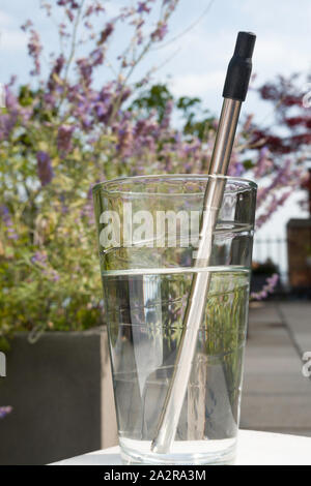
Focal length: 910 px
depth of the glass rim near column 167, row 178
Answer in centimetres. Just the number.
46.8
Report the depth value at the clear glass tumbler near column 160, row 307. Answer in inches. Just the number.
18.1
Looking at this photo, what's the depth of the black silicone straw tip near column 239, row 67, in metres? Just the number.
0.456
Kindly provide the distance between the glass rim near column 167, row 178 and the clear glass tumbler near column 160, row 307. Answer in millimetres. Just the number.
67
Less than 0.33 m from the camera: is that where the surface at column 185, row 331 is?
No.
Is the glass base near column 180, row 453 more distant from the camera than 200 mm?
Yes.
